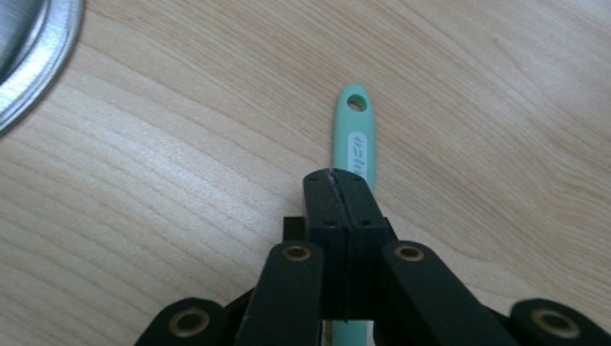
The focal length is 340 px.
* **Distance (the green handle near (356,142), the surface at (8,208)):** 11 cm
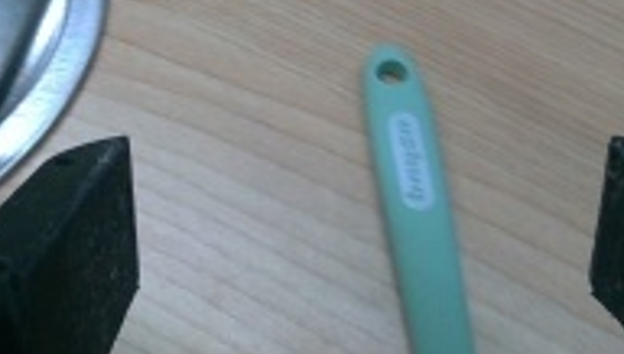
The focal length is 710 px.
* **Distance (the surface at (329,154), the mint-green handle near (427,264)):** 4 cm
